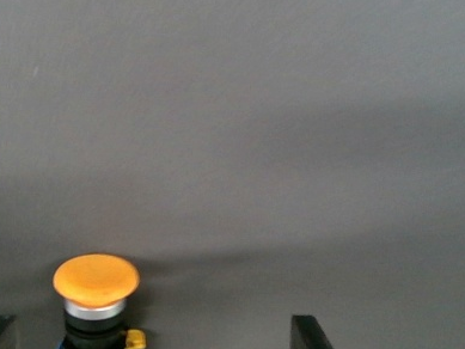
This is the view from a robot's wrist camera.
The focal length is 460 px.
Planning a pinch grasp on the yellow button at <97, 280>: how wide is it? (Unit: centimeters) 4.0 centimeters.
